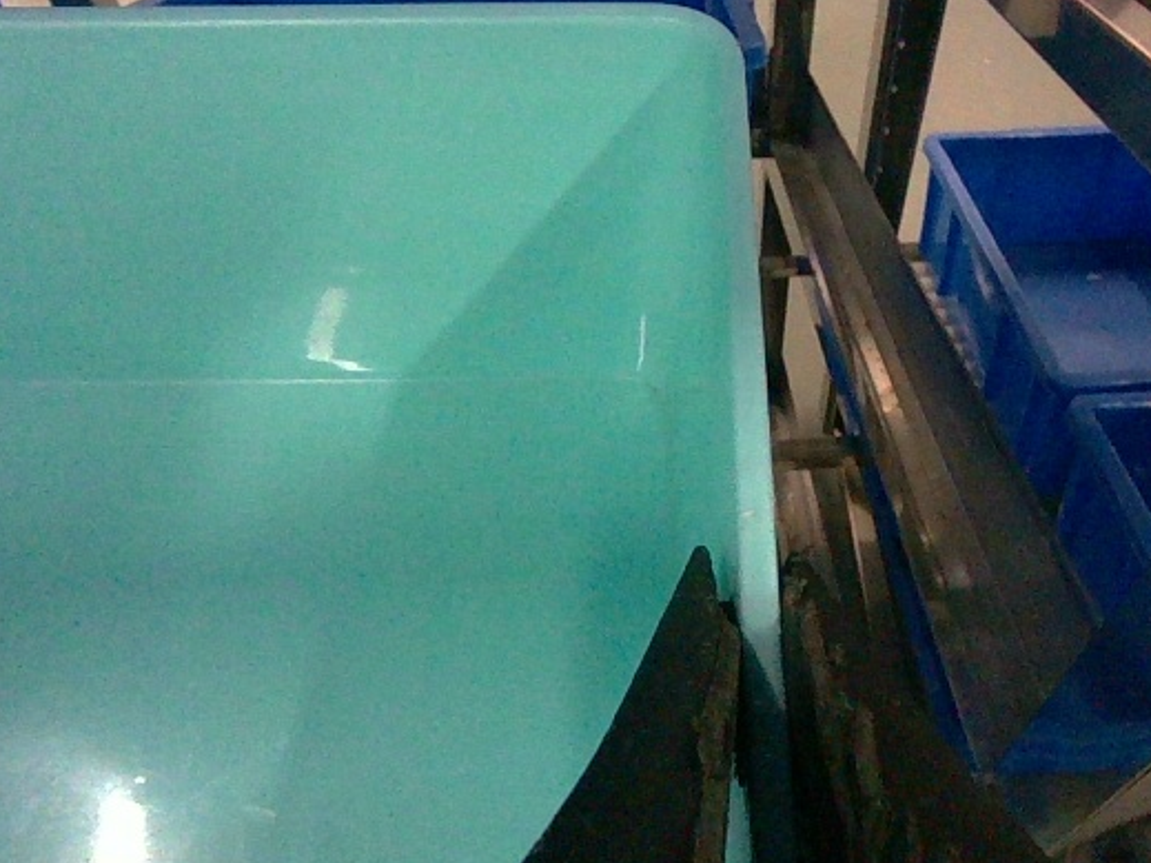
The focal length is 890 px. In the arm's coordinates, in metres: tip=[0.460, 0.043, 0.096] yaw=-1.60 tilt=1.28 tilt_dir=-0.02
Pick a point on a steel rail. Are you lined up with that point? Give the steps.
Steel rail: pixel (939, 420)
Going straight down, the gripper lands at: (749, 566)
Error right in the image ≈ 0.117 m
Error up in the image ≈ 0.252 m
Image right, in the arm's axes = (cos(yaw), sin(yaw)) = (cos(-1.60), sin(-1.60)) = (-0.029, -1.000)
Image up, in the arm's axes = (-sin(yaw), cos(yaw)) = (1.000, -0.029)
Move = error right × image right + error up × image up = 0.117 × (-0.029, -1.000) + 0.252 × (1.000, -0.029) = (0.249, -0.124) m
Target = tip + move = (0.460, 0.043) + (0.249, -0.124) = (0.709, -0.081) m
Distance to move = √(0.249² + (-0.124)²) = 0.278 m
Lined up (within 0.02 m)? 0.278 ≥ 0.02, so no
